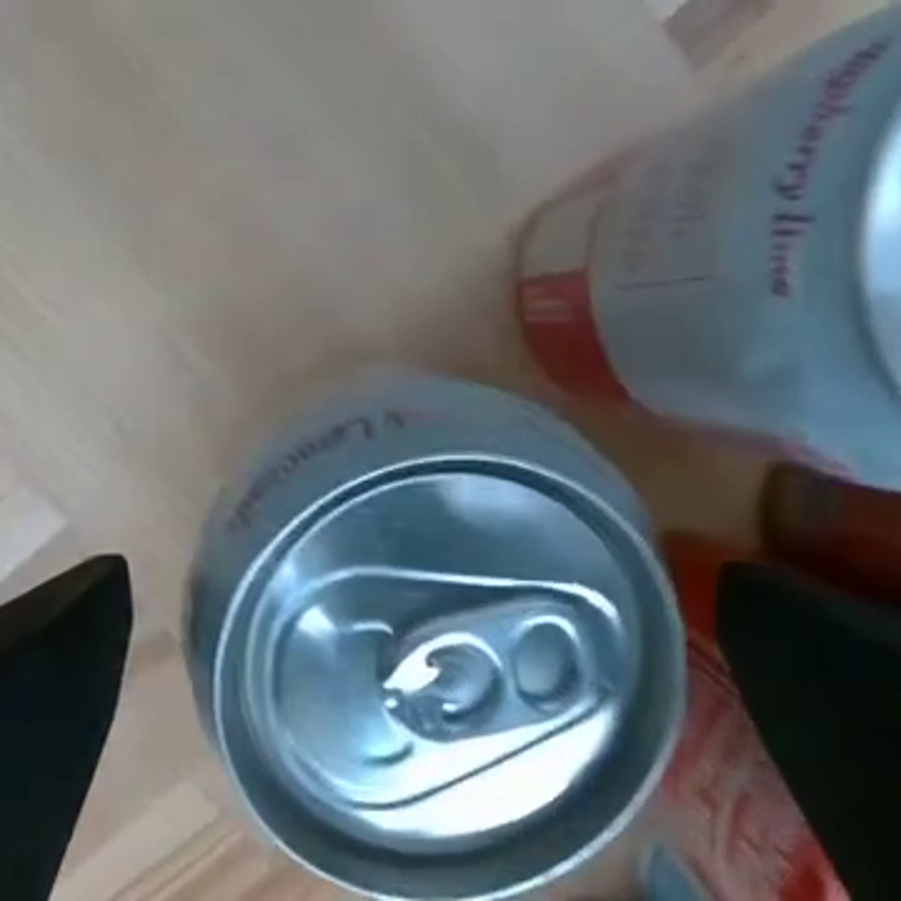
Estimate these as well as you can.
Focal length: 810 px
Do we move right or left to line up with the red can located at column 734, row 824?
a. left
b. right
b
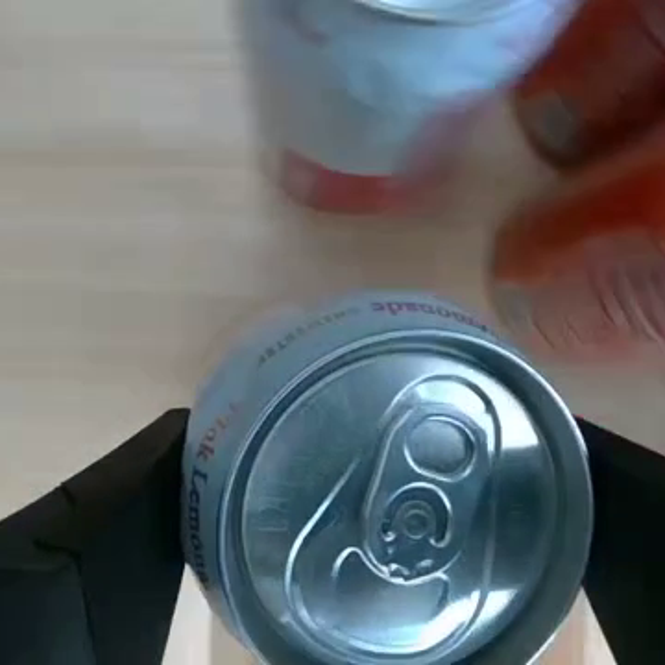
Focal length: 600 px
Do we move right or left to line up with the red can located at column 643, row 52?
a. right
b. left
a
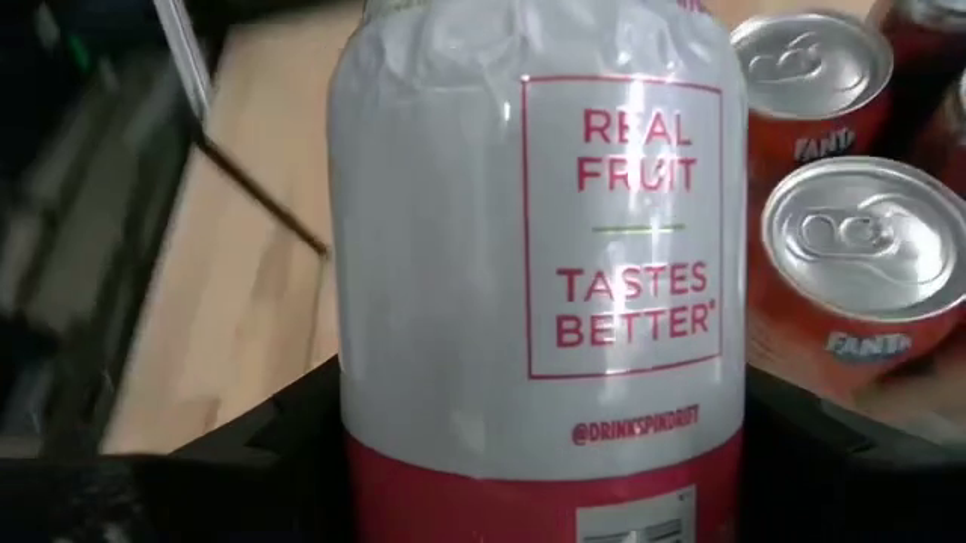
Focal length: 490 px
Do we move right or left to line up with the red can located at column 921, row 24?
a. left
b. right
b
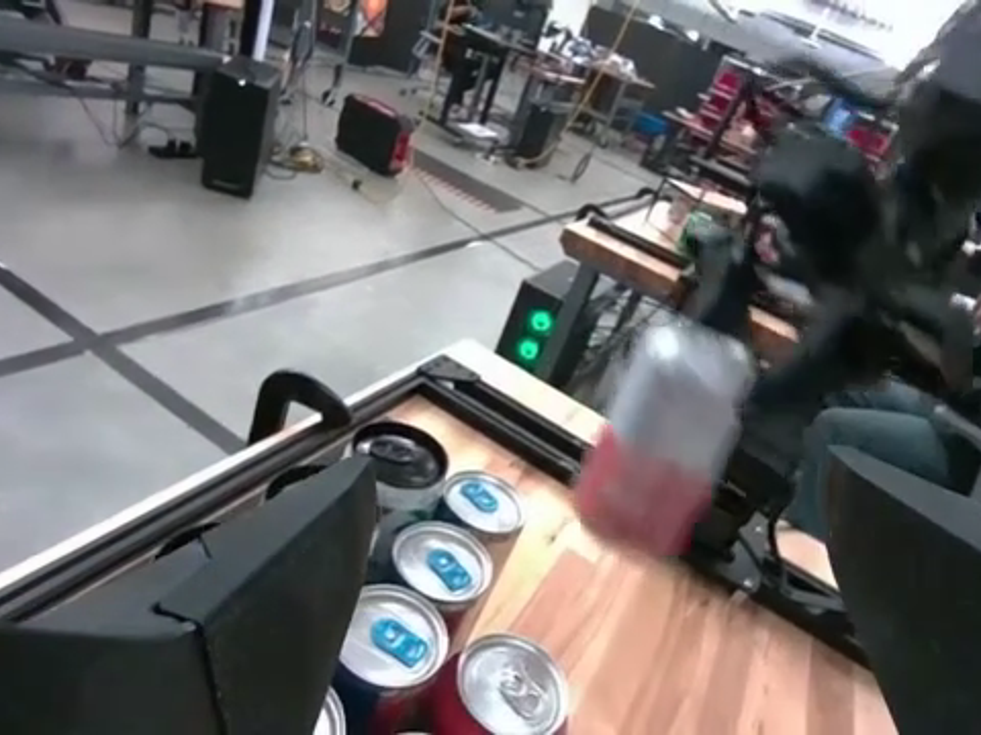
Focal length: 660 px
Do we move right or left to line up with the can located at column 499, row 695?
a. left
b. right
a
